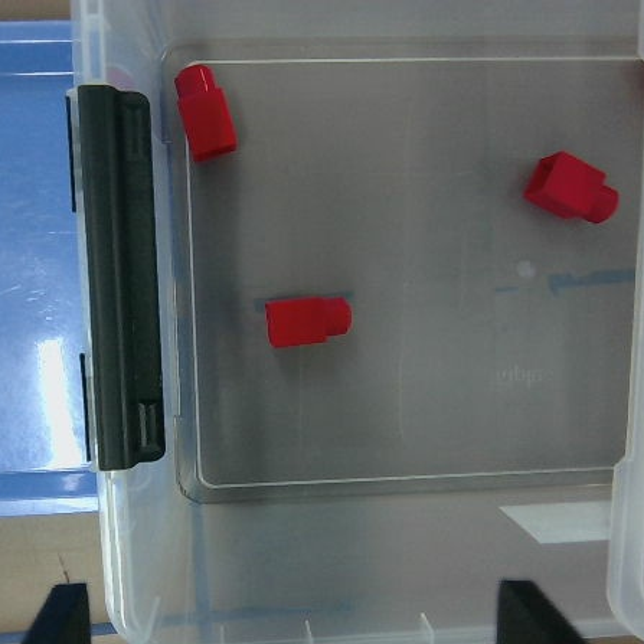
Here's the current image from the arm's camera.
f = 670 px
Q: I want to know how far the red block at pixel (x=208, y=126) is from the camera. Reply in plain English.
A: The depth is 17.3 inches.
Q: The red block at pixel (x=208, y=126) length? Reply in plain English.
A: I'd put the red block at pixel (x=208, y=126) at 2.4 inches.
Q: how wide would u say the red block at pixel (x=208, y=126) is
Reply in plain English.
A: About 1.2 inches.
